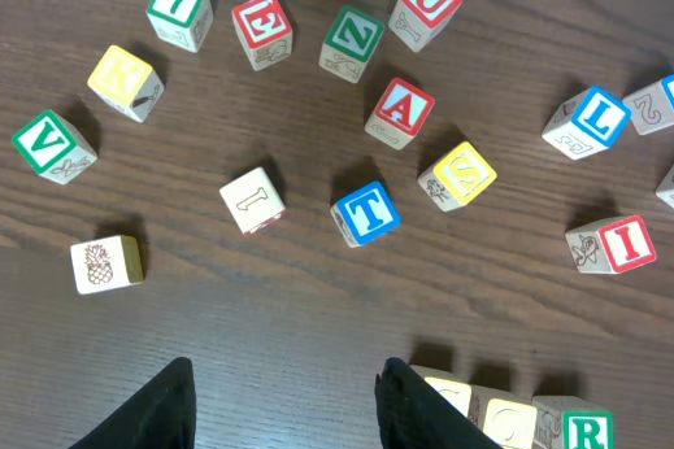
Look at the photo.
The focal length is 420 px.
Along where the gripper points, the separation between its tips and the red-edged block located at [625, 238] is 0.16 m.
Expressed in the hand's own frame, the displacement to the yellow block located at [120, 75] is 0.10 m to the left, 0.05 m up and 0.20 m forward.
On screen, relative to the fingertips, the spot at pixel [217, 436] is lower.
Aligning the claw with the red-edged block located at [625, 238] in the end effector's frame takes 0.21 m to the right and 0.04 m down.
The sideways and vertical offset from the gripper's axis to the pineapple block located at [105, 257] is 0.10 m to the left and 0.05 m down.
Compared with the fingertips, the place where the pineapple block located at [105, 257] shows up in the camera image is higher.
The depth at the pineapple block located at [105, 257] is 0.25 m.
